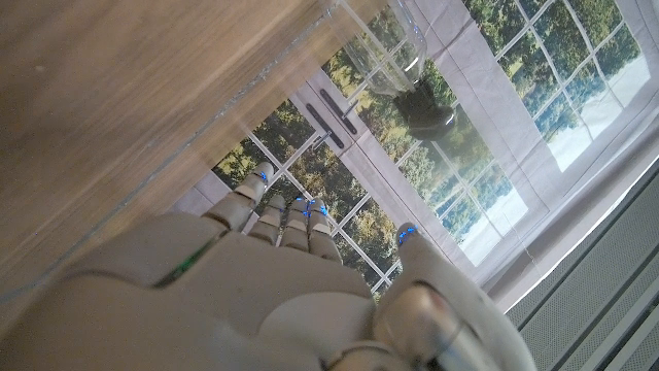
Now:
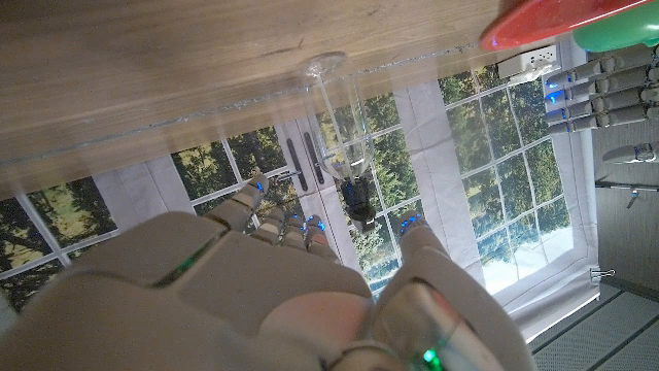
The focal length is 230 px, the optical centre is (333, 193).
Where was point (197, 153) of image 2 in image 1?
[232, 157]
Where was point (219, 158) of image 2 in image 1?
[253, 153]
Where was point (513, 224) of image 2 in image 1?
[570, 83]
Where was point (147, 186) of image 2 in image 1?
[205, 206]
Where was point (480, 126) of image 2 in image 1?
out of view
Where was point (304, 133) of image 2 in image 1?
[319, 91]
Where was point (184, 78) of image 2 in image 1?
[220, 47]
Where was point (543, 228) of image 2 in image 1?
[607, 71]
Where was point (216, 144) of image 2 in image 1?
[245, 142]
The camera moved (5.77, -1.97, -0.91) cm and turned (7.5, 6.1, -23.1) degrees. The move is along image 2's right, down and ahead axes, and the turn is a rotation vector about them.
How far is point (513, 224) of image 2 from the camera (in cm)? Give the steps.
Match in image 1: (570, 83)
Lens distortion: small, but non-square pixels can throw off triangulation
Depth by eye ≈ 76.0 cm
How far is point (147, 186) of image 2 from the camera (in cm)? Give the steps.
Match in image 1: (205, 206)
Lens distortion: small
Without the rotation = (205, 206) rotated by (-7.5, -6.1, 23.1) degrees = (171, 177)
Parallax in x = 171 - 147 = 24 px
Pixels from centre = 171 - 333 = -162 px
Depth = (focal length · move right - pixels from centre · move ahead) / parallax = (230 · 5.77 - (-162) · (-0.91)) / 24 = (1327.1 - 147.42) / 24 = 1179.68 / 24 = 49.2 cm
